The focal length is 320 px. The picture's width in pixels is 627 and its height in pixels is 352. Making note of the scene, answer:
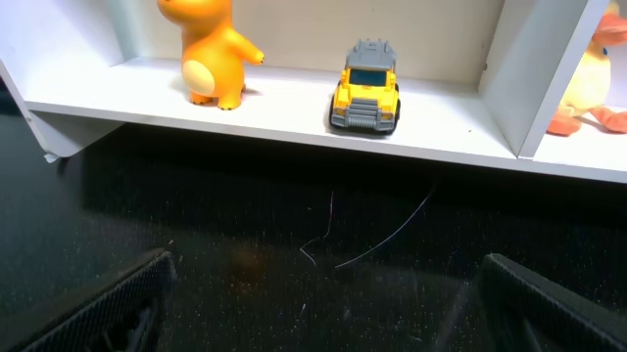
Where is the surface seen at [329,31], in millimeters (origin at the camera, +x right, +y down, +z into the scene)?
(31, -196, 427)

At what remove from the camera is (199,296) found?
0.855ft

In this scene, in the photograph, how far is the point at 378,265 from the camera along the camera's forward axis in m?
0.288

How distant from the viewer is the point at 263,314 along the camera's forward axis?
24.8 centimetres

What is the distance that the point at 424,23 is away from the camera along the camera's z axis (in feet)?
1.293

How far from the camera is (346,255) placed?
29.8 cm

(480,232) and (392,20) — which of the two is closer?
(480,232)

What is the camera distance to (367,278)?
0.907 ft

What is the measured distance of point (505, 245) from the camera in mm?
308

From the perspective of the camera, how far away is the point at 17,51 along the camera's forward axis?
1.167 feet

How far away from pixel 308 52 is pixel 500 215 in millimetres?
320

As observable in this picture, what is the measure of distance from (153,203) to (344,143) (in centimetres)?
22.6

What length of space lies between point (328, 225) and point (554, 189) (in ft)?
0.939

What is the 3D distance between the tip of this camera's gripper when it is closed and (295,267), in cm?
19.6

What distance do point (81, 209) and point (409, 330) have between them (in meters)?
0.353

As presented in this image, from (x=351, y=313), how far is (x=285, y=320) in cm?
5.2

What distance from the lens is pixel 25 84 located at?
36.8 centimetres

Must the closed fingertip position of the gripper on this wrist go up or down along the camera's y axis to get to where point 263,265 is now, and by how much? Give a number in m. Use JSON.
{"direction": "down", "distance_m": 0.045}

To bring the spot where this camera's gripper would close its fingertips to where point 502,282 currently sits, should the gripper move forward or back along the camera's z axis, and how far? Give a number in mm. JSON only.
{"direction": "back", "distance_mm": 21}

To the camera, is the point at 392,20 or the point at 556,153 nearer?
the point at 556,153

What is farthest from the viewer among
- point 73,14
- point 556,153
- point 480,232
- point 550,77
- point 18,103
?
point 73,14

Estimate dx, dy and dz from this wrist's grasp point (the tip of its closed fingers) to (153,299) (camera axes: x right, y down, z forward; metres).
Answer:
(-0.046, 0.001, -0.003)

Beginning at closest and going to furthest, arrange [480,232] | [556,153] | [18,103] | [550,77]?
[550,77] → [556,153] → [480,232] → [18,103]

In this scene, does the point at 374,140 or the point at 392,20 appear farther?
the point at 392,20

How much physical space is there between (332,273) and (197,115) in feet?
0.683

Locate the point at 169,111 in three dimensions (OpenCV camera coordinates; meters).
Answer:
(-0.146, -0.069, 0.337)

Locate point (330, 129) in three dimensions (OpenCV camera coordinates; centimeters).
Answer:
(2.3, -4.5, 30.6)
